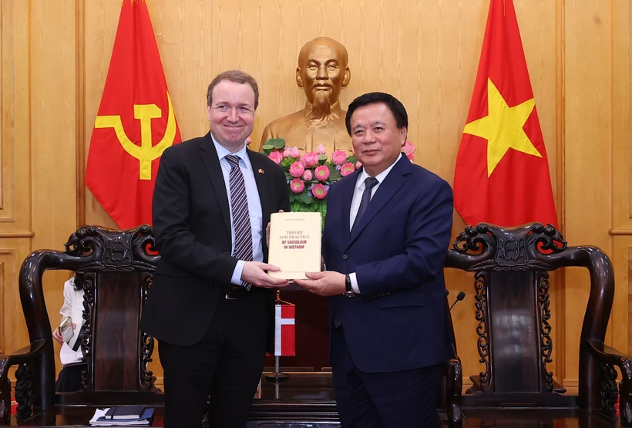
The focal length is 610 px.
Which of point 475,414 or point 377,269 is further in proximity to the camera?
point 475,414

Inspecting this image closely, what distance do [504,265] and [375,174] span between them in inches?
28.1

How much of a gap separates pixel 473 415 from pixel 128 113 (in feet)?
9.10

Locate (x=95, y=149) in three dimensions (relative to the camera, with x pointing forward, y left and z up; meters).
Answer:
(3.88, 1.40, 0.41)

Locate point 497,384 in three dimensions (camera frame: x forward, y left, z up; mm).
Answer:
(2348, -698, -655)

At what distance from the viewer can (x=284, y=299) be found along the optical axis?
315 cm

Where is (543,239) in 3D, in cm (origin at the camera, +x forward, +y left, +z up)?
(239, -89, -10)

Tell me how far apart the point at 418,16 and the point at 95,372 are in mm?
3015

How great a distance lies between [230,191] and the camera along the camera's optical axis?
202 centimetres

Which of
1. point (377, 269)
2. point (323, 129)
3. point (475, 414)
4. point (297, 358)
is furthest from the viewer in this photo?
point (323, 129)

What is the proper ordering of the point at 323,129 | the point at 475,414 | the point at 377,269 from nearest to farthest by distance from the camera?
1. the point at 377,269
2. the point at 475,414
3. the point at 323,129

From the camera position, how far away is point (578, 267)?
3979 millimetres

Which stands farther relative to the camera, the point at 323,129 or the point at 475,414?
the point at 323,129

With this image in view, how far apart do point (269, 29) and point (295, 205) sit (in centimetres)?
154

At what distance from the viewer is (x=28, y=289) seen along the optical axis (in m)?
2.30

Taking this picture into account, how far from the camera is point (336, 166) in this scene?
3.22 m

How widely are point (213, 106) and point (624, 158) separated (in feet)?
9.74

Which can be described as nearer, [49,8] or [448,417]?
[448,417]

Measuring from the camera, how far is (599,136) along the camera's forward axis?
3.92 m

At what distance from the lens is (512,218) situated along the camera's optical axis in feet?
12.4

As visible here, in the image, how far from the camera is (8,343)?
13.0 ft

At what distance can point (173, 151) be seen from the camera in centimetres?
202

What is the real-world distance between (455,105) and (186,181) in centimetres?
260
